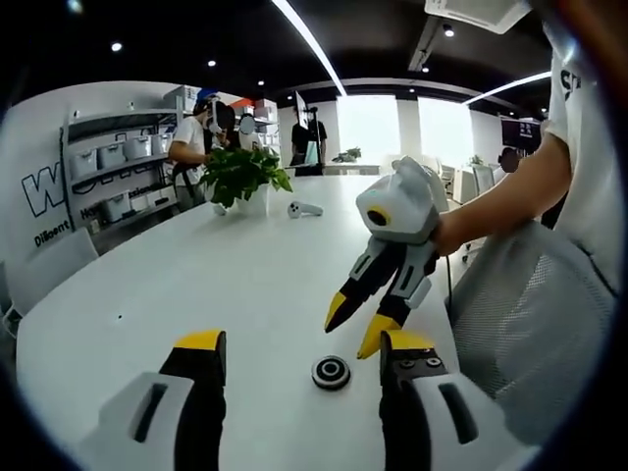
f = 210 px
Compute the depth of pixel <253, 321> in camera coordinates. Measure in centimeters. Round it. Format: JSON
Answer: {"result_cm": 30}
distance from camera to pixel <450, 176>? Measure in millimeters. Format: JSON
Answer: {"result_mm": 3971}
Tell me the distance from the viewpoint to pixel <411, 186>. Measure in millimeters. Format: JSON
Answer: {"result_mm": 172}
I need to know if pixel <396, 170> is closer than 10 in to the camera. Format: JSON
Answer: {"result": true}
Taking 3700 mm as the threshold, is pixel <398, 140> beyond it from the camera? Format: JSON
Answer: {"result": true}
